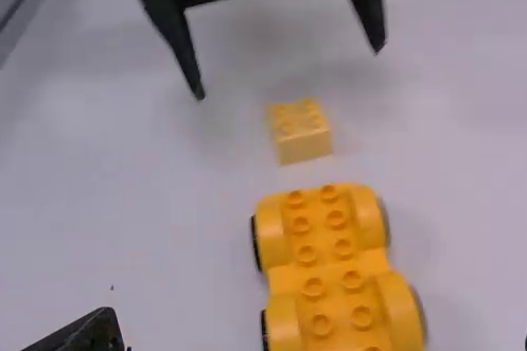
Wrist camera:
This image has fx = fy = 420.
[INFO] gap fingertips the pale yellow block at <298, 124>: 16.2 cm.
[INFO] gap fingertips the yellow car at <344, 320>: 6.5 cm.
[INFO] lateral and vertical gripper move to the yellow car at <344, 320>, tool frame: 0.7 cm to the right, 4.5 cm down.
